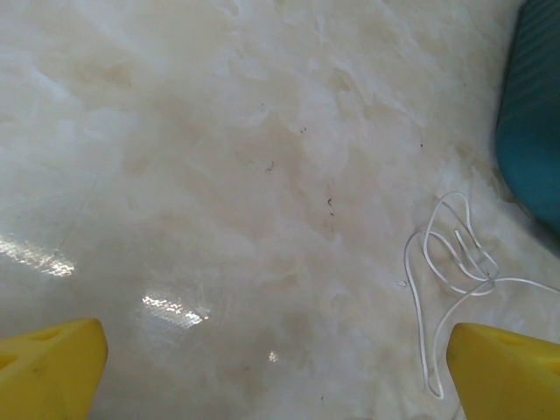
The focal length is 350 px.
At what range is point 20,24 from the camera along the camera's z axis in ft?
0.40

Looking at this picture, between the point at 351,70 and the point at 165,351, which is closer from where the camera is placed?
the point at 165,351

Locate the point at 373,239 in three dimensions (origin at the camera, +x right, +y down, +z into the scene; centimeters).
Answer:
(5.0, 1.3, 17.3)

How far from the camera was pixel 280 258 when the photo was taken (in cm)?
14.8

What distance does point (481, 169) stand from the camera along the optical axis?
0.23 m

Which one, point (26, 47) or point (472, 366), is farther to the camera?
point (26, 47)

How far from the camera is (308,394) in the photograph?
0.464ft

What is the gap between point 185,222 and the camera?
133 mm

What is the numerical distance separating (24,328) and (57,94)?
0.263 ft

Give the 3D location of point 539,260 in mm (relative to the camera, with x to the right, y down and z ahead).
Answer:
(183, 33, 235)

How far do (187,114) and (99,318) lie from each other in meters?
0.08

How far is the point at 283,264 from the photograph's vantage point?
0.15 meters

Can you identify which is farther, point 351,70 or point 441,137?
point 441,137

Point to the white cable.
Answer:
[472,278]

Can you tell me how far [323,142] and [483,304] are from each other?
0.14 m

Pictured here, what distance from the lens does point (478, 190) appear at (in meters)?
0.22

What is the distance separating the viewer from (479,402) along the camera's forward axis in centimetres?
8.1

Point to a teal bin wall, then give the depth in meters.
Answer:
(534, 105), 0.210 meters

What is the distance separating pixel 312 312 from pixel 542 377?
9.3 cm
